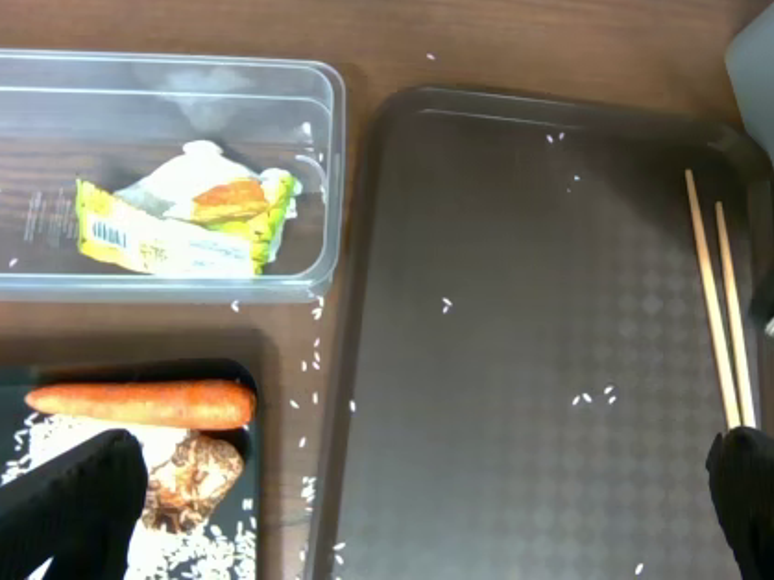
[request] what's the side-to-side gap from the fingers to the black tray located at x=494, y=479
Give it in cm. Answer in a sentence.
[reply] To be in line with the black tray located at x=494, y=479, the fingertips should slide 4.0 cm to the right.
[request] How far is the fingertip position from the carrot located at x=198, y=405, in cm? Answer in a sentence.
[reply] From the end effector fingertips to the carrot located at x=198, y=405 it is 29.7 cm.
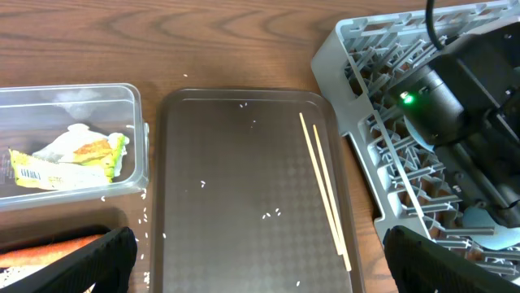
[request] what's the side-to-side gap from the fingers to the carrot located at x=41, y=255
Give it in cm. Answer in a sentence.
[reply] To be in line with the carrot located at x=41, y=255, the fingertips should slide 26.9 cm to the left.
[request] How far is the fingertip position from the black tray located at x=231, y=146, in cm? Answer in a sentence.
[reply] From the end effector fingertips to the black tray located at x=231, y=146 it is 33.8 cm.
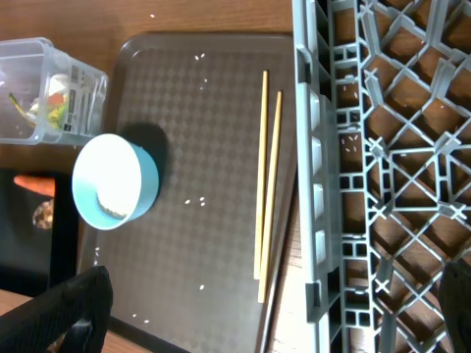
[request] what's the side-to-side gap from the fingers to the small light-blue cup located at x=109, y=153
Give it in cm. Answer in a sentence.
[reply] To be in line with the small light-blue cup located at x=109, y=153, the fingertips should slide 22.9 cm to the left.
